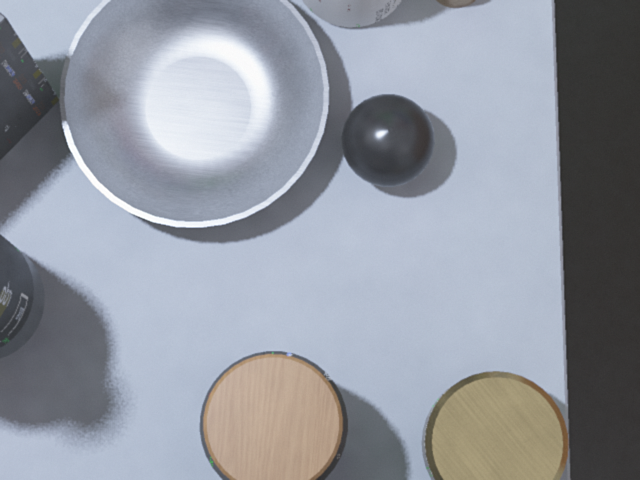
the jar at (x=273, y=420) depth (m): 0.882
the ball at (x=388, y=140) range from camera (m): 0.951
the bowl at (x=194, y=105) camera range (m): 1.007
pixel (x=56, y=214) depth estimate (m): 1.000
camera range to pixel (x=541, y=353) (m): 0.989
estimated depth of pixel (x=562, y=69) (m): 1.824
